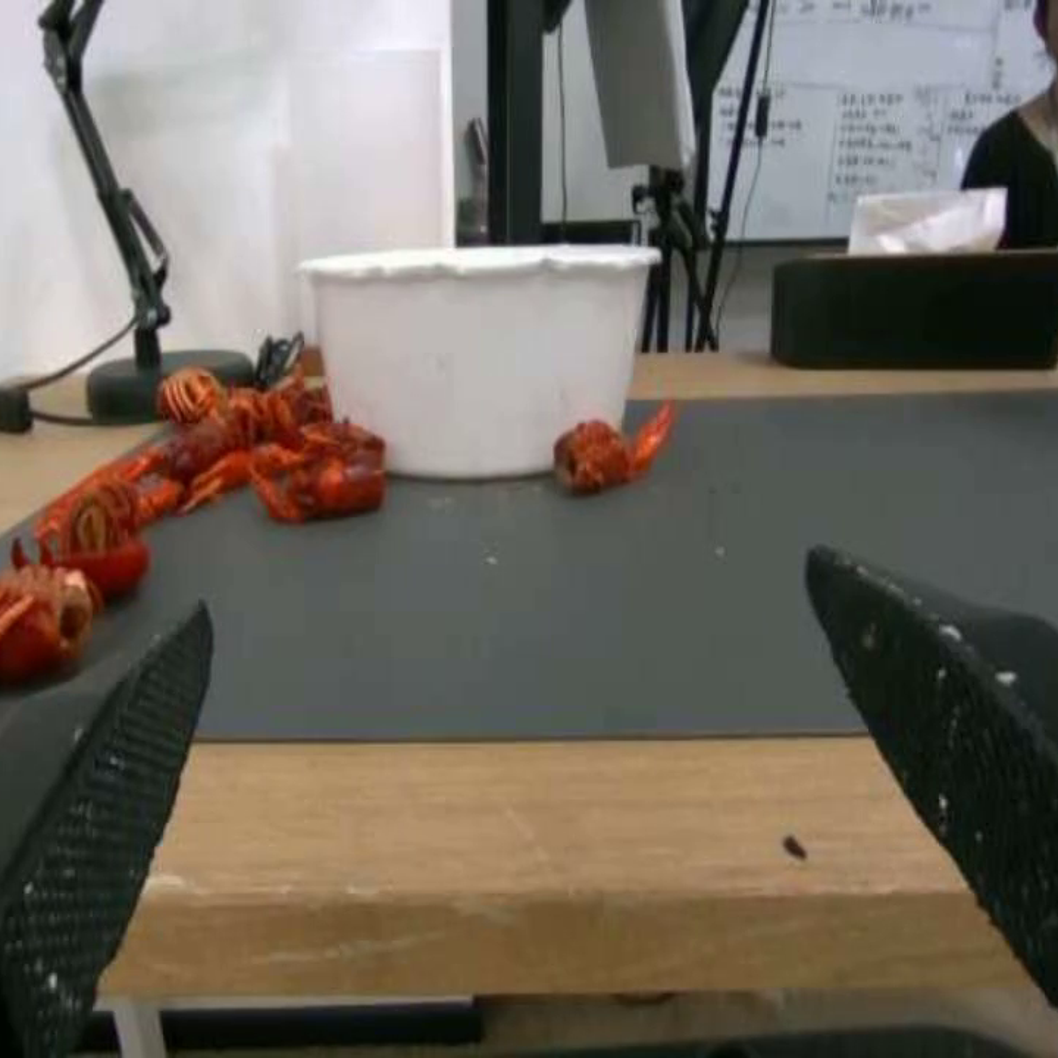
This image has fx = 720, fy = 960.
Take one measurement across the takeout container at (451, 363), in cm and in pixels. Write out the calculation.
True size ~ 17.9 cm
Edges: (325, 367), (633, 358)
Apparent size = sqrt((633 - 325)**2 + (367 - 358)**2) = 308 px
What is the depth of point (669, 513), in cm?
35.1
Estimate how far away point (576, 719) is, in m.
0.21
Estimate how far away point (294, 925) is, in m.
0.16
